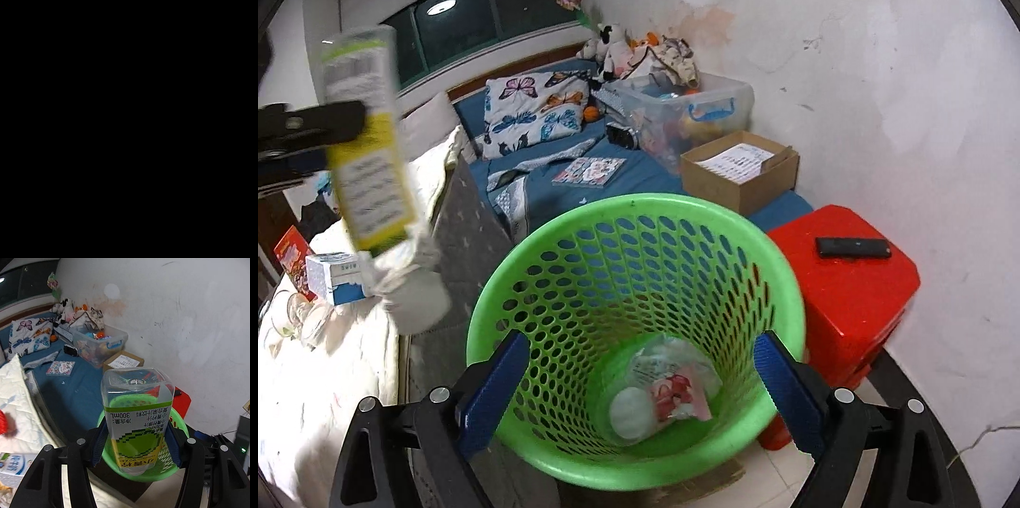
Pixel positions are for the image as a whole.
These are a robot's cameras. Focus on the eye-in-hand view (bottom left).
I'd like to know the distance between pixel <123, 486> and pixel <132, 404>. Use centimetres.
47
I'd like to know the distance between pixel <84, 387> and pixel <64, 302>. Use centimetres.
115
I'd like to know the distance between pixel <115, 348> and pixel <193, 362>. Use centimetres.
56
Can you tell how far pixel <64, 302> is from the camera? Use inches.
41
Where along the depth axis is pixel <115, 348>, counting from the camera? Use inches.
34
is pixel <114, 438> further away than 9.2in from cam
no
